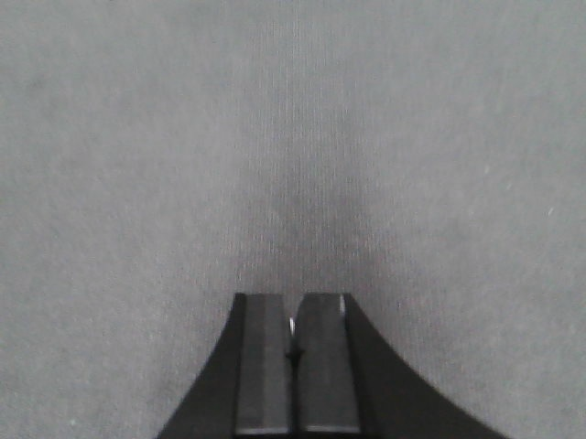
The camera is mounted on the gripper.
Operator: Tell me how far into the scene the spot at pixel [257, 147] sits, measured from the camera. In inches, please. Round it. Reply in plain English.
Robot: From the viewpoint of this photo, the spot at pixel [257, 147] is 12 in away.
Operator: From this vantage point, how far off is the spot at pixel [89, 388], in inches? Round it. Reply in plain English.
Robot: The spot at pixel [89, 388] is at a depth of 10 in.
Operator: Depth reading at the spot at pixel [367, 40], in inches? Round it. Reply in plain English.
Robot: Looking through the camera, the spot at pixel [367, 40] is about 13 in away.
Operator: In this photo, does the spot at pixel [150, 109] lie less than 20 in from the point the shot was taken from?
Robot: Yes.
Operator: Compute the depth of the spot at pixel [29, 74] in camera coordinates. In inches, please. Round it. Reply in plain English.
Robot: The distance between the lens and the spot at pixel [29, 74] is 13 in.
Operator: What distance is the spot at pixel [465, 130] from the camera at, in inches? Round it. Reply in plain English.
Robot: In this image, the depth of the spot at pixel [465, 130] is roughly 12 in.
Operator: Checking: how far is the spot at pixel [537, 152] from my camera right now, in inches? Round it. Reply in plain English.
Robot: The image puts the spot at pixel [537, 152] at a depth of 12 in.
